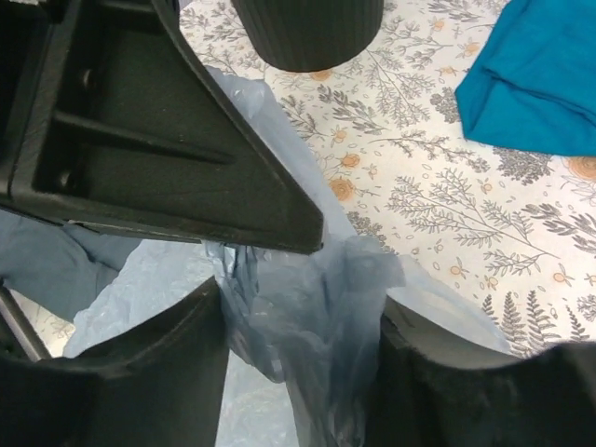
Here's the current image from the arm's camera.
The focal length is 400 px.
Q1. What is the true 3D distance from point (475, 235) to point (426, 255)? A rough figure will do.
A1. 5 cm

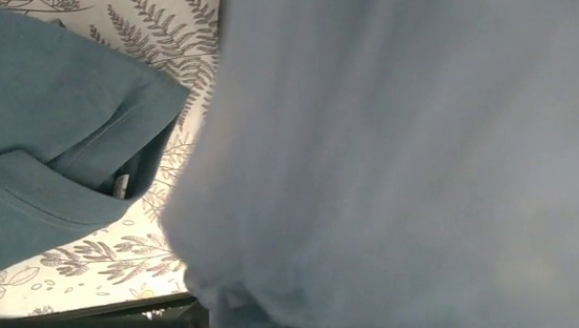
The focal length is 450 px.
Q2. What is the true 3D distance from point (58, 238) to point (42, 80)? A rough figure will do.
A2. 10 cm

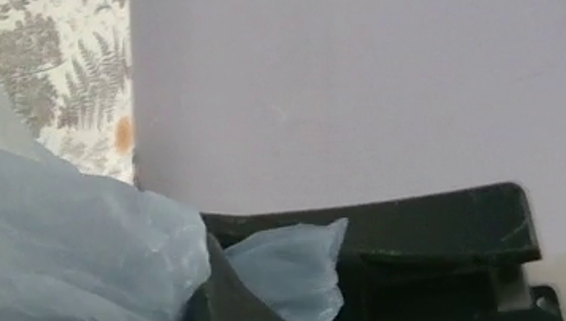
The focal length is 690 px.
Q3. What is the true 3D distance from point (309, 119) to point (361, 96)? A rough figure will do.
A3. 7 cm

